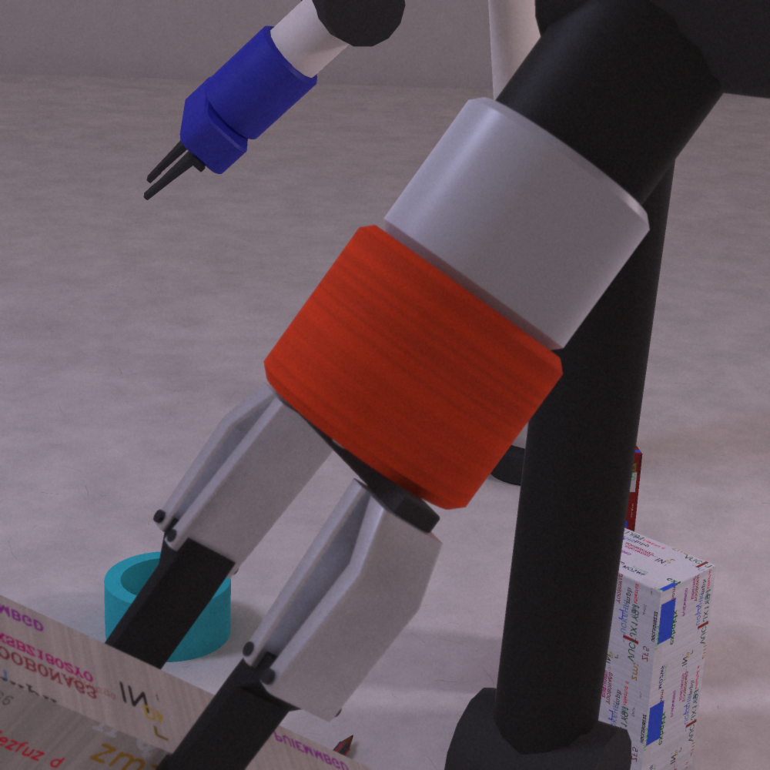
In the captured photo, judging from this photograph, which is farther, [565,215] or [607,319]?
[607,319]

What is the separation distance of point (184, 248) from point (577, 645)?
170.9 cm

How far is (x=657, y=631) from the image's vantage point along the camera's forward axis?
3.588 ft

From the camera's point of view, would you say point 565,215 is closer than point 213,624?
Yes

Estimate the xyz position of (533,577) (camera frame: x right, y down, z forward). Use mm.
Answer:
(75, 97, 819)

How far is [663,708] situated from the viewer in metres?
1.13

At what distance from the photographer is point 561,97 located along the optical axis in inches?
18.52

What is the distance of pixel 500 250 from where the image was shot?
465mm

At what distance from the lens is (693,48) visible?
469 millimetres

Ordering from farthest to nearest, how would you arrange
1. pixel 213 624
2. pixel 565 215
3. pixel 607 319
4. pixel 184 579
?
pixel 213 624 → pixel 607 319 → pixel 184 579 → pixel 565 215

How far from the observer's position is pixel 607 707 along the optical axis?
1.14 metres

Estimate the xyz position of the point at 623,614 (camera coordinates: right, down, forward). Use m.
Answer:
(0.162, 0.156, 1.111)

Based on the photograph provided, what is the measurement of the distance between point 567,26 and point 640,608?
0.68 m

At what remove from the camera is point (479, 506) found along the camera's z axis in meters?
1.60

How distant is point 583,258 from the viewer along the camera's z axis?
472 millimetres

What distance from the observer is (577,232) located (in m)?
0.47

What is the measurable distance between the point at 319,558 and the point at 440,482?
42 mm

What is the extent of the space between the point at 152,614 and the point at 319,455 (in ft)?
0.25

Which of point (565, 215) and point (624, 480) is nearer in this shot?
point (565, 215)

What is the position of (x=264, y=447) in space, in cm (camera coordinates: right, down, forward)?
(-3.9, 2.0, 52.5)

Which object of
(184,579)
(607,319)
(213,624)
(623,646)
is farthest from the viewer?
(213,624)

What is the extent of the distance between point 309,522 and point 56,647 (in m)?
1.07

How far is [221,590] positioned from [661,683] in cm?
37.3
